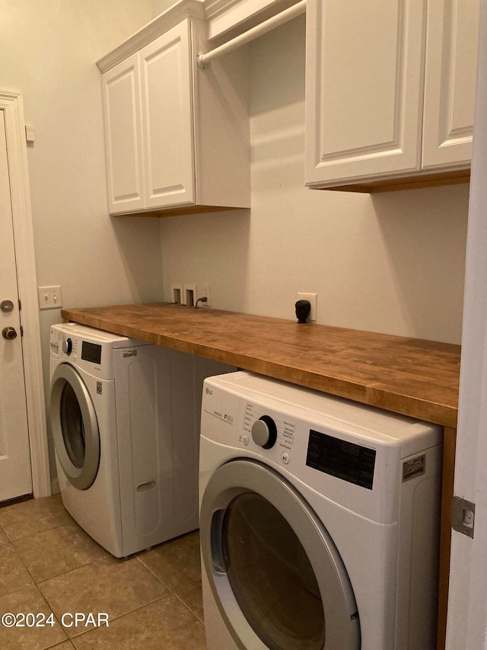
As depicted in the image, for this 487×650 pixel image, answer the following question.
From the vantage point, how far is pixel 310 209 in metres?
2.10

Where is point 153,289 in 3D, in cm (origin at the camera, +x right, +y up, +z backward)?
(-55, 22, -308)

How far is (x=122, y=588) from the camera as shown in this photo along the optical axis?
1947 mm

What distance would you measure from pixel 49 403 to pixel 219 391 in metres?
1.53

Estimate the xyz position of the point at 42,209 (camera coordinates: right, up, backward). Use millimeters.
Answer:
(-1050, 599, -2613)

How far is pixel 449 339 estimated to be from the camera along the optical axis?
167 cm

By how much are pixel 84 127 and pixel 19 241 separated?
73cm

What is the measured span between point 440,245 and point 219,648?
55.6 inches

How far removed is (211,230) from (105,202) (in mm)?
672

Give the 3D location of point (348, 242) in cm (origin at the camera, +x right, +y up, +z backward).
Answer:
(41, 32, -196)

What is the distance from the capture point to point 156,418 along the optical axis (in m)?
2.16

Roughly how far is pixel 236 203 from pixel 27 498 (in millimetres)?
1899

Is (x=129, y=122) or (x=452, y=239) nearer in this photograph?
(x=452, y=239)

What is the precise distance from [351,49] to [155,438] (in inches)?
64.1

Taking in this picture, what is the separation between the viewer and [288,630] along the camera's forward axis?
1.28m

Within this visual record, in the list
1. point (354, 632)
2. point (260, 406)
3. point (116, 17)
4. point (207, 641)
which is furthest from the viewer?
point (116, 17)

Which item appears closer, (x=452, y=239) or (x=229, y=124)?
(x=452, y=239)

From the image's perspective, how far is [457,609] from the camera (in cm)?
71

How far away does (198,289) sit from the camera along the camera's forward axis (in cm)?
278

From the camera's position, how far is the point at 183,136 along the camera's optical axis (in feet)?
7.29

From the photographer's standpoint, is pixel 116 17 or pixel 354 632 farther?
pixel 116 17

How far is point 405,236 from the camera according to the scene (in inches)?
69.5

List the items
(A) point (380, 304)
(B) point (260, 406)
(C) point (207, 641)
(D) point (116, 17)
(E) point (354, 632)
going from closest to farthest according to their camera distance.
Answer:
(E) point (354, 632), (B) point (260, 406), (C) point (207, 641), (A) point (380, 304), (D) point (116, 17)
